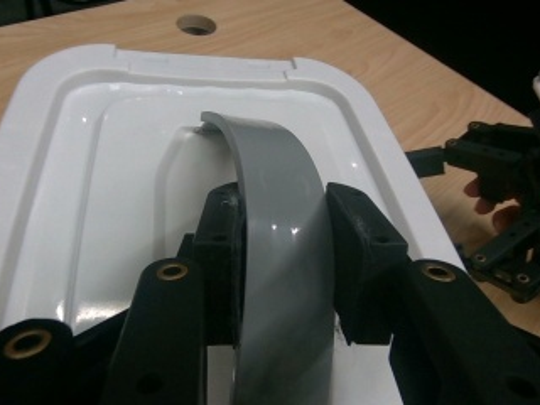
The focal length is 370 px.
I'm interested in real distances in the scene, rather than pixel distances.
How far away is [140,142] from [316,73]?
0.104 metres

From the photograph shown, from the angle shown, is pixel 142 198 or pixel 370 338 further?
pixel 142 198

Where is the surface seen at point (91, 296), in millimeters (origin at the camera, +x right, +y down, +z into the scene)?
(-49, 26, 98)

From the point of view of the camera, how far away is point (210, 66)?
186 millimetres

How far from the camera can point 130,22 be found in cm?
42.9

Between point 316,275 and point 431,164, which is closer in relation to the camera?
point 316,275

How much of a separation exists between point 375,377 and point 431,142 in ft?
1.144

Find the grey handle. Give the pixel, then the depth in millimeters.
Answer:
(275, 210), 89 millimeters

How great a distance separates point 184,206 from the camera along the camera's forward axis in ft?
0.435

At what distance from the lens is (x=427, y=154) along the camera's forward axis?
0.908ft

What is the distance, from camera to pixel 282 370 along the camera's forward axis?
8.1 cm

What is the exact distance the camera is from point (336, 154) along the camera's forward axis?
0.173 m

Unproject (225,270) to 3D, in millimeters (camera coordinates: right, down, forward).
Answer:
(-9, 14, 75)

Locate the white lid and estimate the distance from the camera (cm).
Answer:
[85,169], 13.0 cm

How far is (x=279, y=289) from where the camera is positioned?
0.082 meters

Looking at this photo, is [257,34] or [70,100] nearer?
[70,100]

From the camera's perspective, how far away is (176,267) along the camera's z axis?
0.070m

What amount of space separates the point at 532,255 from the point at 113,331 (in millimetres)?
231

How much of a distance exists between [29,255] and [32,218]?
0.044 feet
